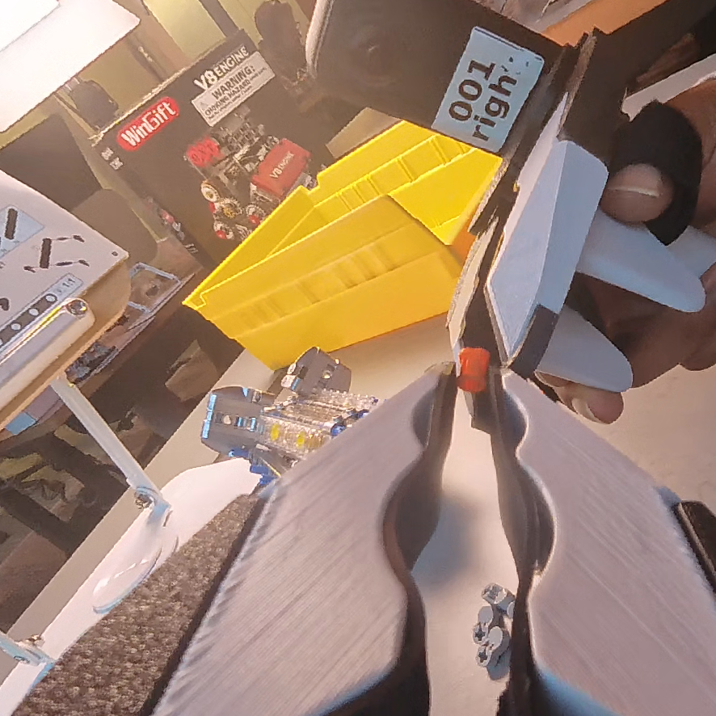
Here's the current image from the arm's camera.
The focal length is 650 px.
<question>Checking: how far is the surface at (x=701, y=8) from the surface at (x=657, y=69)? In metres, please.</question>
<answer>0.071</answer>
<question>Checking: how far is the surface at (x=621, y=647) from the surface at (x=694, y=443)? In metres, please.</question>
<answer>0.210</answer>
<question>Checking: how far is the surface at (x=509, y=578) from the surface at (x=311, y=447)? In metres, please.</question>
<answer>0.118</answer>
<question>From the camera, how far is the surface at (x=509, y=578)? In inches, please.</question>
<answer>10.1</answer>
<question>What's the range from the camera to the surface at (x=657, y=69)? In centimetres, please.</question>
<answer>64.9</answer>
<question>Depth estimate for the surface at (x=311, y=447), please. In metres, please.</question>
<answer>0.324</answer>
